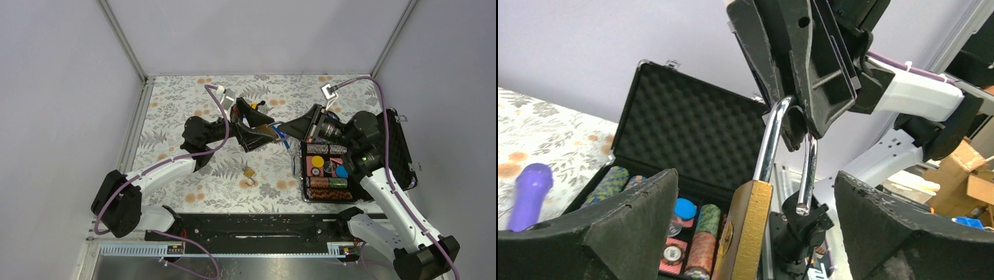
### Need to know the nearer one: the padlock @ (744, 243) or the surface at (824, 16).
The padlock @ (744, 243).

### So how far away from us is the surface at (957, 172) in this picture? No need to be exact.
About 261 centimeters.

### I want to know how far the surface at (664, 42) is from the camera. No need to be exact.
About 67 centimeters.

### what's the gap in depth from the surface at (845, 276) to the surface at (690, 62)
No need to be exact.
About 12 centimeters.

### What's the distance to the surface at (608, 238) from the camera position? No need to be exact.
About 8 centimeters.

